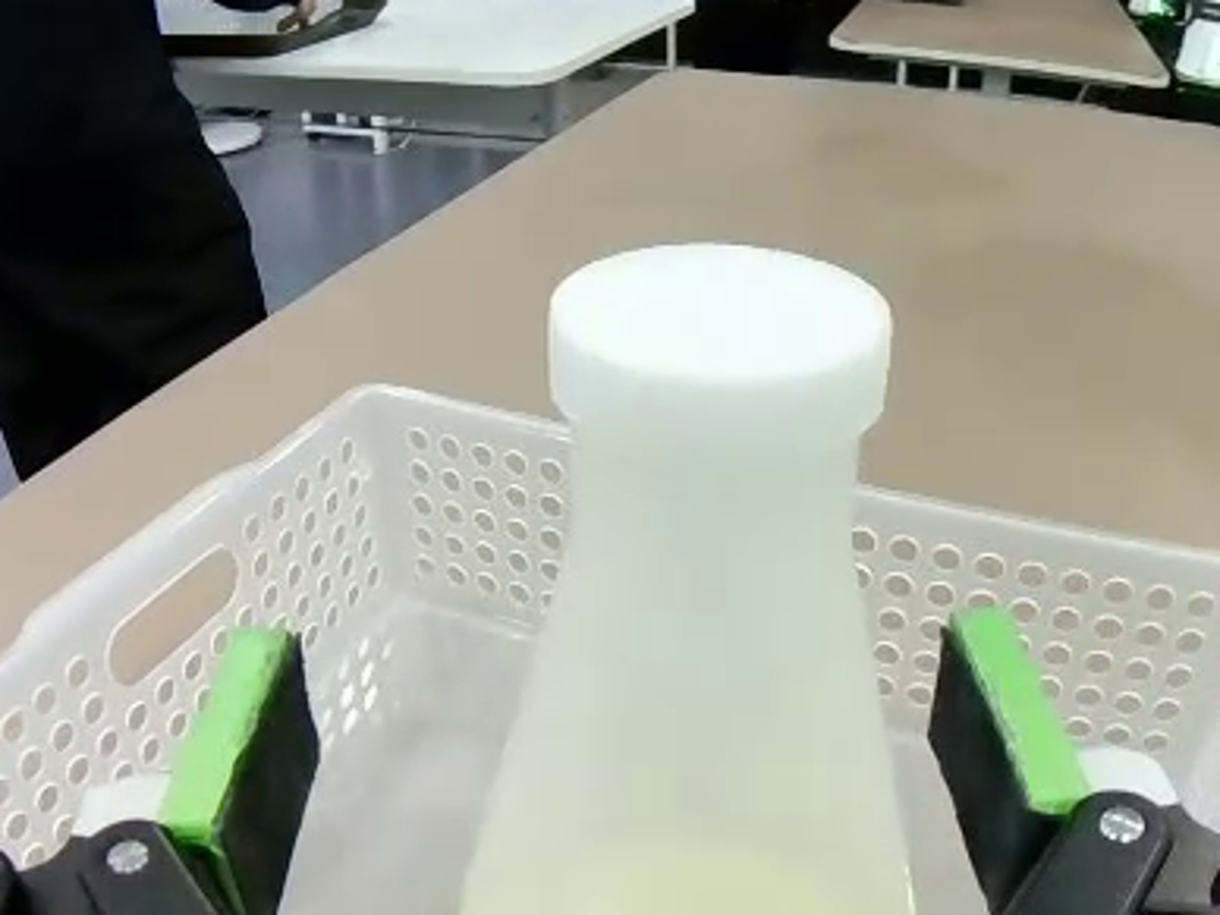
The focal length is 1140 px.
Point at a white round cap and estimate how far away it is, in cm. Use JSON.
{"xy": [756, 341], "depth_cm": 15.8}
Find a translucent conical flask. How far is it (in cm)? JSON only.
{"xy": [693, 844], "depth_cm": 17.3}
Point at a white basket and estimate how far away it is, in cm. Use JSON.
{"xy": [397, 532], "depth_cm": 36.6}
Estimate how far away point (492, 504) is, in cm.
34.2
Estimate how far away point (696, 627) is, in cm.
16.4
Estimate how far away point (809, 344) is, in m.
0.157
